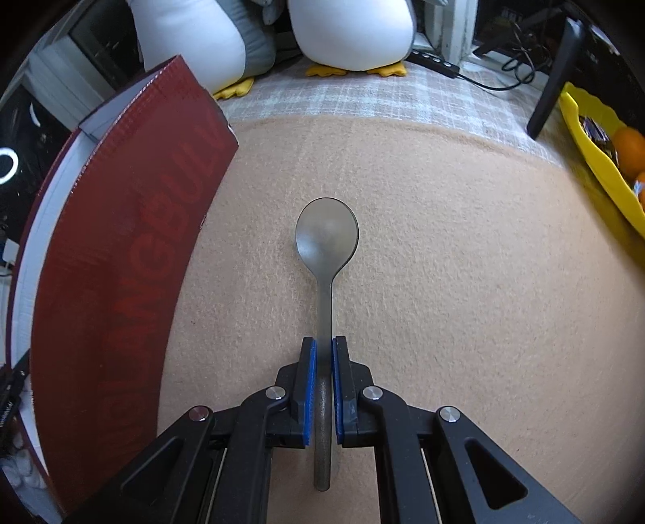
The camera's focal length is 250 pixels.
The spoon at pixel (326, 242) has a depth from the camera of 0.13 m.
The spot at pixel (373, 294) lies at roughly 0.13 m from the camera.
Seen from the camera, the spot at pixel (344, 309) lies at a depth of 0.13 m.
In camera coordinates, the spot at pixel (470, 288) has a depth of 0.12 m.
Checking the spot at pixel (338, 468) against the spot at pixel (348, 405), the farther from the camera turns out to be the spot at pixel (338, 468).
From the spot at pixel (373, 294) to the spot at pixel (249, 335) it is 0.08 m.
The range from the camera to the spot at pixel (249, 335) is 0.14 m.
